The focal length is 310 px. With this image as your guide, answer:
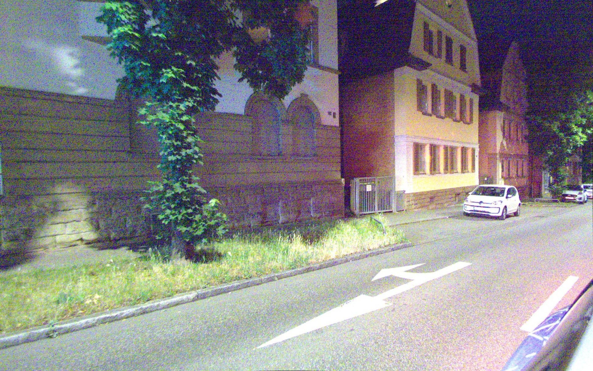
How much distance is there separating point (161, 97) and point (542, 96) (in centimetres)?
2790

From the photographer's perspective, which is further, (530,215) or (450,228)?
(530,215)

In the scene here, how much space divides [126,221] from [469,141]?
64.3 feet

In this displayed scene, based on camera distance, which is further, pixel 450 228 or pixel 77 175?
pixel 450 228

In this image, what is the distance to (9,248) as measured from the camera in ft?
18.3

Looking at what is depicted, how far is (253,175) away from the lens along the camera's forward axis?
9001 millimetres

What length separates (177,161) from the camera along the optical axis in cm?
485

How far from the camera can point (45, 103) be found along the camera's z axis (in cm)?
589

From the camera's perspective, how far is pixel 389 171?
607 inches

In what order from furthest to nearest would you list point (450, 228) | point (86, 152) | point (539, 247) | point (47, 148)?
1. point (450, 228)
2. point (539, 247)
3. point (86, 152)
4. point (47, 148)

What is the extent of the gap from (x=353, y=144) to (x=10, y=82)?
1426cm

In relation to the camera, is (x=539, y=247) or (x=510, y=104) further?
(x=510, y=104)

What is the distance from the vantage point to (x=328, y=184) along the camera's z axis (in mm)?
10991

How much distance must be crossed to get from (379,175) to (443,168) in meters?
6.26

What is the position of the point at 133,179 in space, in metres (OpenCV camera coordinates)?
(-3.59, -0.06, 6.94)

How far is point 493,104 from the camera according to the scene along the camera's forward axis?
2295cm

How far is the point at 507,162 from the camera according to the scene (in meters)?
24.6

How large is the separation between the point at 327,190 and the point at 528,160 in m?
27.2

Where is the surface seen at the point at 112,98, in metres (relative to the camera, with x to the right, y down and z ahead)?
(-3.92, -1.76, 6.69)

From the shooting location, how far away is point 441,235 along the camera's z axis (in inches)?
358

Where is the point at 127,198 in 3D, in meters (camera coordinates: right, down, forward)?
(-3.66, 0.36, 6.78)

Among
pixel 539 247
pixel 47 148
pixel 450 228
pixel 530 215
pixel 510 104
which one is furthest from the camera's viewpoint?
pixel 510 104

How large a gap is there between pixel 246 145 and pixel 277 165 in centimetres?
125
